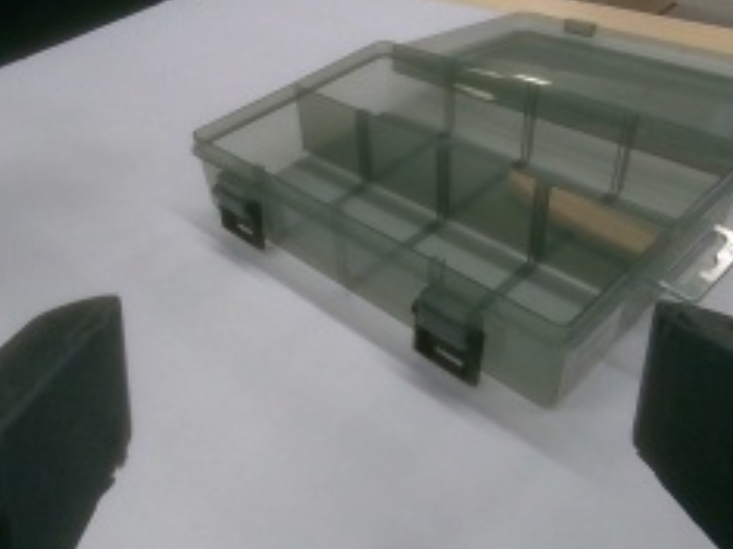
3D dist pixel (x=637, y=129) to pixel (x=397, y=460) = 0.178 m
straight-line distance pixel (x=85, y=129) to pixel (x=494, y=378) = 0.312 m
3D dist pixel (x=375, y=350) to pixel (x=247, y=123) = 0.138 m
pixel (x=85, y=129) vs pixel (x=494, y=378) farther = pixel (x=85, y=129)
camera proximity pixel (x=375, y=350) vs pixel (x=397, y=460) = pixel (x=397, y=460)
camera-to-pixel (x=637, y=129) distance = 0.296 m
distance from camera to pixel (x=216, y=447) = 0.226 m
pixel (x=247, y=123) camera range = 0.327 m
